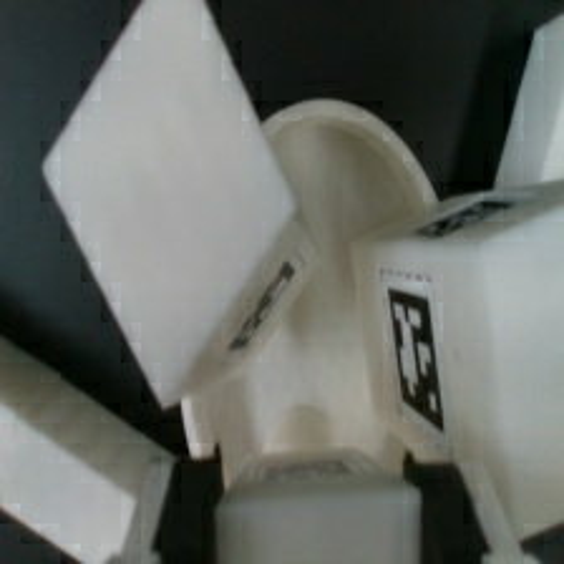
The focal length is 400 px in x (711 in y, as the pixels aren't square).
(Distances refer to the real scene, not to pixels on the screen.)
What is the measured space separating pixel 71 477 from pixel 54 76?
0.297ft

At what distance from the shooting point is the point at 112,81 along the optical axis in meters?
0.077

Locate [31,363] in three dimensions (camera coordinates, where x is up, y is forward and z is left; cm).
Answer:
(-2.0, 16.7, 10.7)

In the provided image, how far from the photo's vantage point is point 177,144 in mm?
78

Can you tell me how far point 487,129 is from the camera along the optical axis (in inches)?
6.56

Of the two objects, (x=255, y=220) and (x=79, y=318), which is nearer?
(x=255, y=220)

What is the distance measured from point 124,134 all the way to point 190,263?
0.019m

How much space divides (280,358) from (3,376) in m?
0.107

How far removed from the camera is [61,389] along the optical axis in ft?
0.544

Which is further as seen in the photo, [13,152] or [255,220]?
[13,152]

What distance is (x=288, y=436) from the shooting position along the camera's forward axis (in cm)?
16.5

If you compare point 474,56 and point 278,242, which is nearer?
point 278,242

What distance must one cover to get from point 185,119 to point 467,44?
5.25 inches

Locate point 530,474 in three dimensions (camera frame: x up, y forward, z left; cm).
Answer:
(-2.4, 8.5, -5.2)

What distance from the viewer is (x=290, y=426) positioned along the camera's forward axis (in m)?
0.165

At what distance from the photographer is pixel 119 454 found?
0.155 m

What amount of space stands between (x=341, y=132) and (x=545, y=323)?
8.8 cm

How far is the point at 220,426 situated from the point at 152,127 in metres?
0.098

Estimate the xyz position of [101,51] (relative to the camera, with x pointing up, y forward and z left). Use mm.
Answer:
(52, 163, 75)

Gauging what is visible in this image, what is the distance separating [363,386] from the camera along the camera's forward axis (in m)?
0.166

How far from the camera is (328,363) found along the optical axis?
0.539 feet
